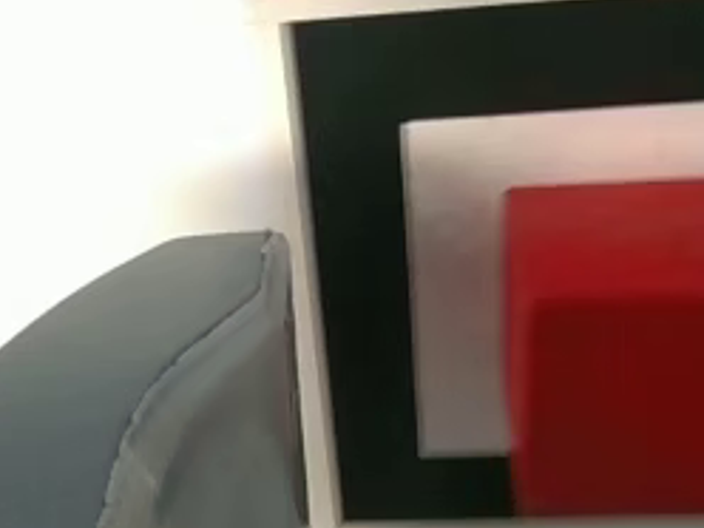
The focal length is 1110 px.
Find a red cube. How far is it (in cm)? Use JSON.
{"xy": [660, 302], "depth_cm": 15.5}
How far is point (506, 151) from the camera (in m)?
0.187
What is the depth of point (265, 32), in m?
0.181
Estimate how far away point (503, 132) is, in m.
0.186
